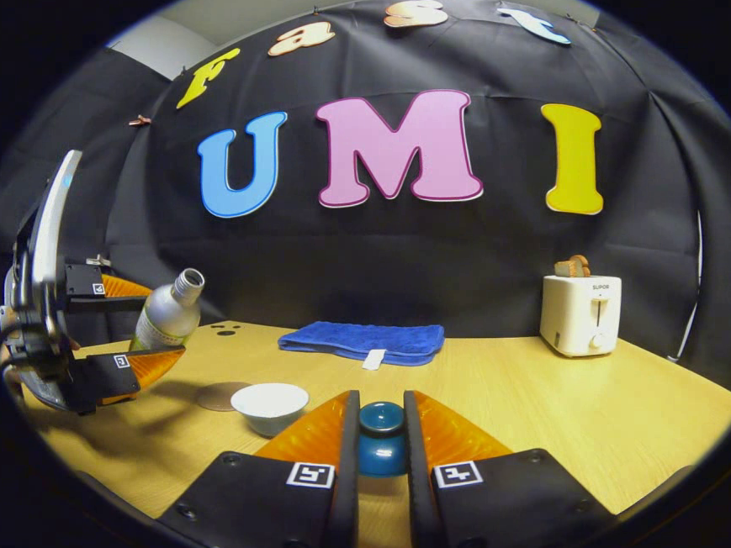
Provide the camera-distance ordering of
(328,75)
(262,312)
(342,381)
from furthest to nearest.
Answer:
(262,312), (328,75), (342,381)

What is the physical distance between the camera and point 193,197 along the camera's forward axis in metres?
0.748

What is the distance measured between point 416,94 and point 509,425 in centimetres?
71.1

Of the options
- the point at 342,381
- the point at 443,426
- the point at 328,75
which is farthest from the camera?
the point at 328,75

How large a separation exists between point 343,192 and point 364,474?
0.605 metres

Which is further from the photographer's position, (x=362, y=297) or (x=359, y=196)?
(x=362, y=297)

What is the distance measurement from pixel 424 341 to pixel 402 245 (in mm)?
240

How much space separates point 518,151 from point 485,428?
55.9 cm

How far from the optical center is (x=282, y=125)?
0.610m

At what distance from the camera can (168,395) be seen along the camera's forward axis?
28.4cm

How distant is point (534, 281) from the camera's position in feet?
1.652

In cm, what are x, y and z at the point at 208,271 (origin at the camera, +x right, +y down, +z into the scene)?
(-53.3, -1.2, 80.1)

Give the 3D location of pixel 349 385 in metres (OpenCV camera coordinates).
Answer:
(-0.027, 0.196, 0.386)

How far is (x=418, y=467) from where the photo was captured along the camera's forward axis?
0.068 meters

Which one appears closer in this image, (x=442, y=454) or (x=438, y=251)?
(x=442, y=454)

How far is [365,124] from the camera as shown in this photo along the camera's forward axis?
0.539m

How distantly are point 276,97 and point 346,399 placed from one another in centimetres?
84.9

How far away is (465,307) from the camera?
0.574m

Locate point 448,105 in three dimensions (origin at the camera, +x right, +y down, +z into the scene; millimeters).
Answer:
(177, -424, 464)

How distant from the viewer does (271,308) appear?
75.5cm

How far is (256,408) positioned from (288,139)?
0.687 metres

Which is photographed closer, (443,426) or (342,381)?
(443,426)

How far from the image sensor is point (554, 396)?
0.815 feet
